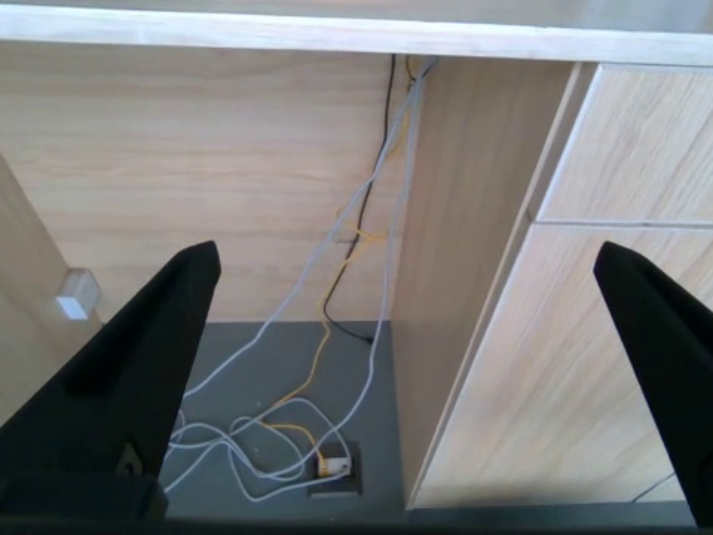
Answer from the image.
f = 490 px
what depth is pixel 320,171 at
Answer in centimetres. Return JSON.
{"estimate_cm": 94.3}
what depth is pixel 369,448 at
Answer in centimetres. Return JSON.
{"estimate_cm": 107.3}
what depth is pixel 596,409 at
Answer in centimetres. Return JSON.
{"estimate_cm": 63.4}
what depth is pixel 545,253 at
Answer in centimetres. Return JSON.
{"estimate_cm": 41.9}
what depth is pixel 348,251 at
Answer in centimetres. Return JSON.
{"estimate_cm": 108.8}
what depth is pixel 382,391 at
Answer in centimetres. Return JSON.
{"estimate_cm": 114.9}
